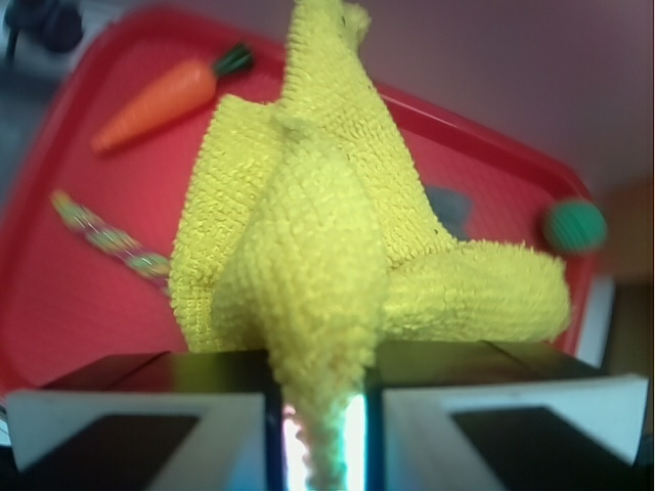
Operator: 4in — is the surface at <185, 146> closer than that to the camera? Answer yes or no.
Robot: No
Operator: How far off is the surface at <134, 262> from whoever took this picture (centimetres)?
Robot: About 23.7cm.
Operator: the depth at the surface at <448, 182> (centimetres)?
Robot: About 27.3cm from the camera.
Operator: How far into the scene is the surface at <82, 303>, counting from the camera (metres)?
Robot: Somewhere near 0.237m.
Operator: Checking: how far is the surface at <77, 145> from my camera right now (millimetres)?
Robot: Around 251mm.
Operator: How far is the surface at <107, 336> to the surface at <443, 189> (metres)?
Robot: 0.279m
